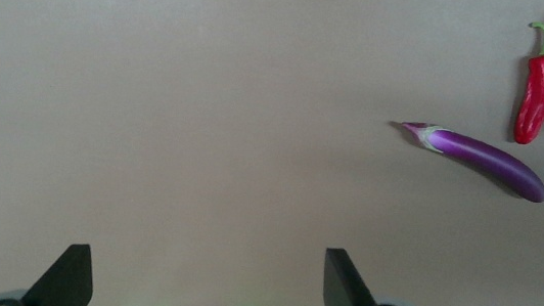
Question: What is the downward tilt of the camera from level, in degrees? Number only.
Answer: 72

